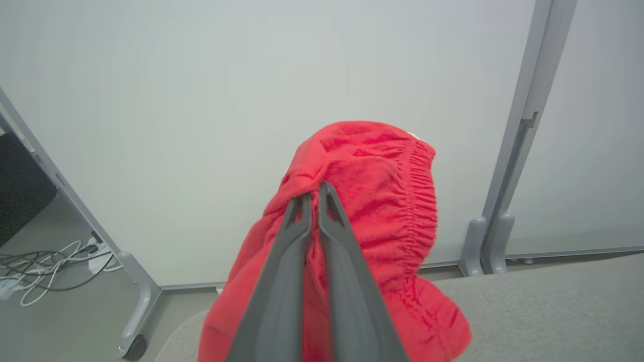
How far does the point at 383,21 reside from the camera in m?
0.38

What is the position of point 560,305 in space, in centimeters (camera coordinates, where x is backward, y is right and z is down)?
(-29.4, 30.2, 16.5)

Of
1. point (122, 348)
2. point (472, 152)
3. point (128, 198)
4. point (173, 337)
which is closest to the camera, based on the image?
point (173, 337)

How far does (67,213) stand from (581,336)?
80.48 inches

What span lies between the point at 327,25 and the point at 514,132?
41.8 centimetres

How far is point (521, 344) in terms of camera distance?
10.39 inches

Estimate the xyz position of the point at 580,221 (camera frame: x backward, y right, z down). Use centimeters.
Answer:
(-60.1, 66.6, 12.0)

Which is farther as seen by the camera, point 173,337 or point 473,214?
point 473,214

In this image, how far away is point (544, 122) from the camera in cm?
46.7

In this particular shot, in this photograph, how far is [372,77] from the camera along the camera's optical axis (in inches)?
16.72

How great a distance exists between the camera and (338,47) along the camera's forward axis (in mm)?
401

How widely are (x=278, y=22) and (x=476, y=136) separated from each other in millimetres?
420

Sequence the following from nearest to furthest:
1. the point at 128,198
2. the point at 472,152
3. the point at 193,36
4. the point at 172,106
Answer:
the point at 193,36, the point at 172,106, the point at 472,152, the point at 128,198

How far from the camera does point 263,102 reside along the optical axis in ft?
1.48

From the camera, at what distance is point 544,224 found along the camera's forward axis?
0.61 meters

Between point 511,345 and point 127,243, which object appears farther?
point 127,243

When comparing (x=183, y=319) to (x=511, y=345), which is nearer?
(x=511, y=345)

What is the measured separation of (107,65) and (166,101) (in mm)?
111

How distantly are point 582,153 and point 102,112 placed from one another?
987 mm

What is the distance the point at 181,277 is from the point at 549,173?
3.295ft

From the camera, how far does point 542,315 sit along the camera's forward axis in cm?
28.7

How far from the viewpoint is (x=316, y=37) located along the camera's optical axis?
393 mm

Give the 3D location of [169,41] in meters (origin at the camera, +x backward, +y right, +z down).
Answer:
(-0.397, -0.251, -0.220)
